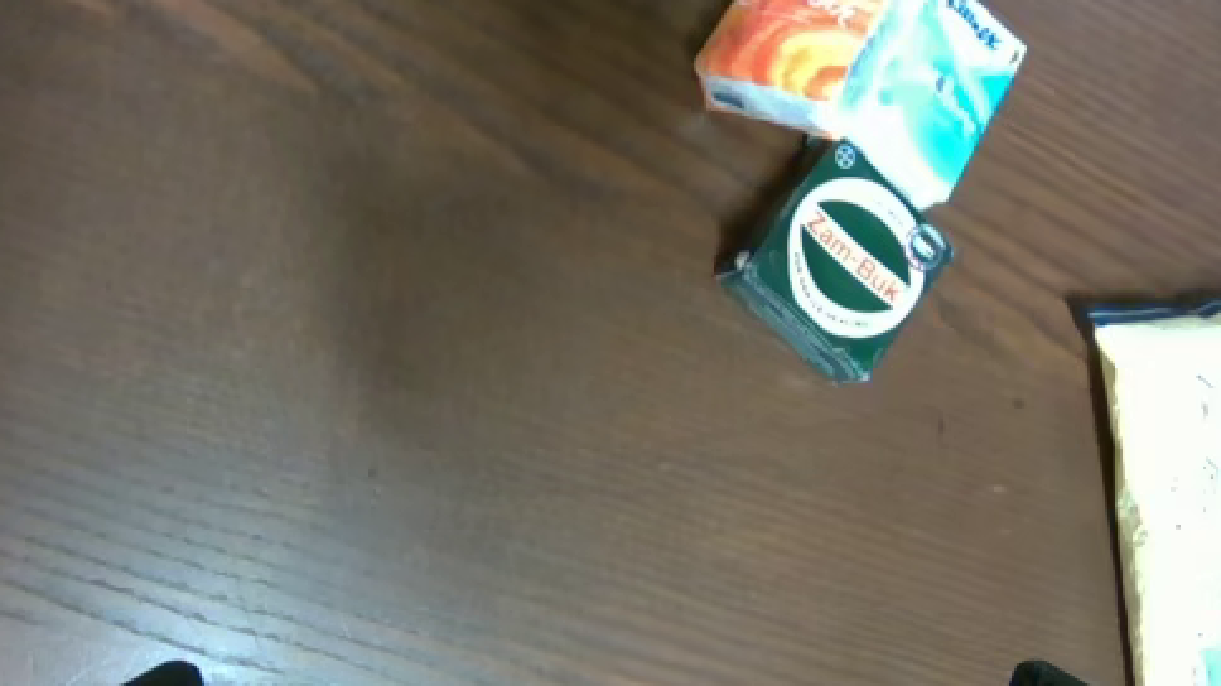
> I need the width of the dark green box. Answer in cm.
About 6.0 cm.
